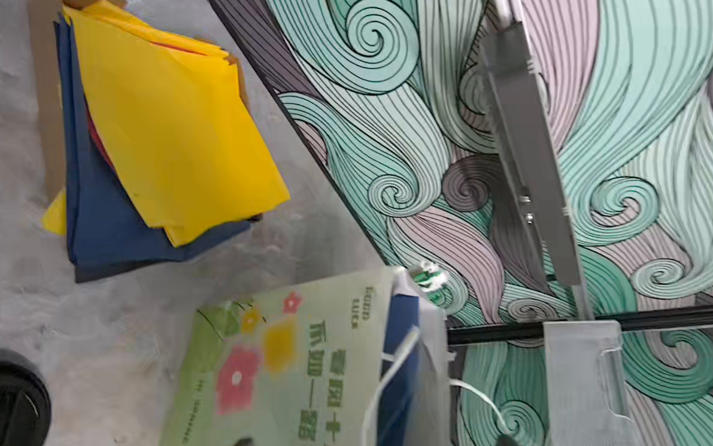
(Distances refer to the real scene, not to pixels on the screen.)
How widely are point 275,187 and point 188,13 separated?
256mm

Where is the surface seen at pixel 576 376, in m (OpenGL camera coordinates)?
(0.463, -0.300, -0.819)

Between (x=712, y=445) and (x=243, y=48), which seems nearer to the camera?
(x=243, y=48)

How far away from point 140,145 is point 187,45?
0.15 m

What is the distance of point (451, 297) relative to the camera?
1.04 metres

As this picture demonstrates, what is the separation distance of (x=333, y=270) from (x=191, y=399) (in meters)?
0.36

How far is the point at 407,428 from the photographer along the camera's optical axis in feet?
1.19

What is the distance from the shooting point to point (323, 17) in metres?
0.62

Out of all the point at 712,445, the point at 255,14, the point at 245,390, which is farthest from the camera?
the point at 712,445

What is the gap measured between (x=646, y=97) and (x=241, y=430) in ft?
2.23

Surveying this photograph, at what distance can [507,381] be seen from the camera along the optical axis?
38.62 inches

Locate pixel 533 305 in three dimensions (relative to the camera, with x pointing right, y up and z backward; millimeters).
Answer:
(445, -193, -984)

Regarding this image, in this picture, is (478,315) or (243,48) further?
(478,315)

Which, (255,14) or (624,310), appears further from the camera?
(624,310)

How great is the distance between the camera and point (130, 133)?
1.325 ft

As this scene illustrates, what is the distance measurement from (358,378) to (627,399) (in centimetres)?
74.0

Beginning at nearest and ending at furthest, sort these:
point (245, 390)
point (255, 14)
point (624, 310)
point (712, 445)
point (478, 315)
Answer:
point (245, 390) < point (255, 14) < point (712, 445) < point (624, 310) < point (478, 315)

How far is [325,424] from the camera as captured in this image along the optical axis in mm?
316

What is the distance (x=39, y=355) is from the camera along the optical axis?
0.35m

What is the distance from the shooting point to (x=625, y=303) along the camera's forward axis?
897 millimetres

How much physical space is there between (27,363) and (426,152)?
617 mm

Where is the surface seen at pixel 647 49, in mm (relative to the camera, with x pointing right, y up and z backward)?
(408, 226, -543)

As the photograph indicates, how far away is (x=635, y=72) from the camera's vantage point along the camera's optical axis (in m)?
0.56
